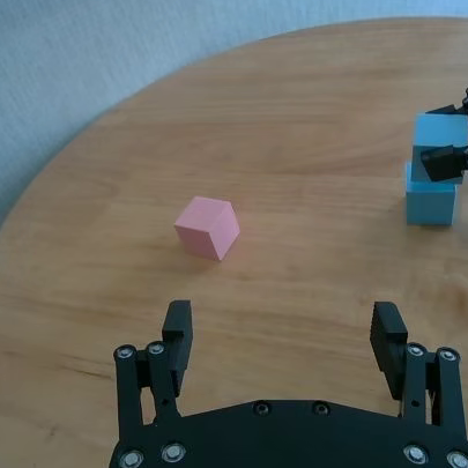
A gripper closing on the pink block located at (x=206, y=224) needs an opening of about 0.04 metres.
From where the picture was taken, the pink block located at (x=206, y=224) is about 0.30 metres away.
